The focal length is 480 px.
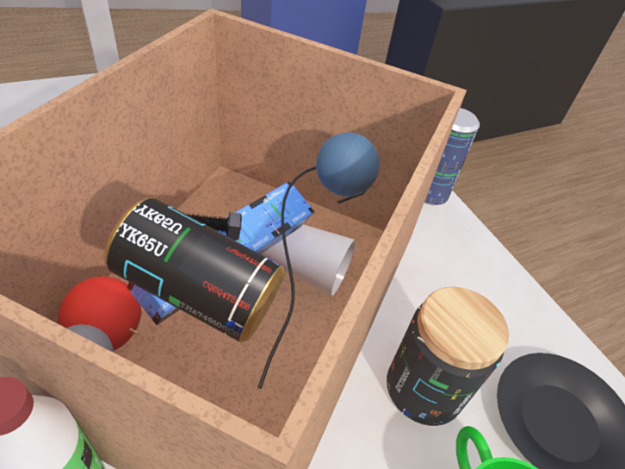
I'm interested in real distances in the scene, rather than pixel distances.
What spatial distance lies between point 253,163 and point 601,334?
121.2 cm

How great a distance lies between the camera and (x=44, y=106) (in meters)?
0.385

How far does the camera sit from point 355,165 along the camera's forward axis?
1.541 ft

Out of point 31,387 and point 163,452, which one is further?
point 31,387

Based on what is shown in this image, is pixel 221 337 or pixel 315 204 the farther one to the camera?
pixel 315 204

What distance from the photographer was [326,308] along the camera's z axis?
54.3 cm

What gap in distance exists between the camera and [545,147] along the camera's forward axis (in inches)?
78.62

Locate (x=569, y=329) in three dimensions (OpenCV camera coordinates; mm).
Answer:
(306, 113, 561)

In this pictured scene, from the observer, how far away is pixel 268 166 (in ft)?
2.147

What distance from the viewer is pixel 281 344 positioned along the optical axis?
0.505m

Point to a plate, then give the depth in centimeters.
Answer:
[568,422], 47.6 centimeters

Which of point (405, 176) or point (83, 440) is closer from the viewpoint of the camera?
point (83, 440)

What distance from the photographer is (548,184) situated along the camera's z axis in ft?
5.975

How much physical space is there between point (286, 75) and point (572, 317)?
1.231 meters

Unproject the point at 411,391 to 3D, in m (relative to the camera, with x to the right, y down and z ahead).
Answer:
(0.091, 0.144, 0.432)

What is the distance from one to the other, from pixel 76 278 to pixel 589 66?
2.119 metres

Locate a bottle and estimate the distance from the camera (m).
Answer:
(35, 444), 0.290 m

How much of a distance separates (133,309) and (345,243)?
0.225m

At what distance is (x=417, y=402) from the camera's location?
43.5 cm

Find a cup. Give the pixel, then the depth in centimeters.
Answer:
(315, 257), 51.4 centimeters
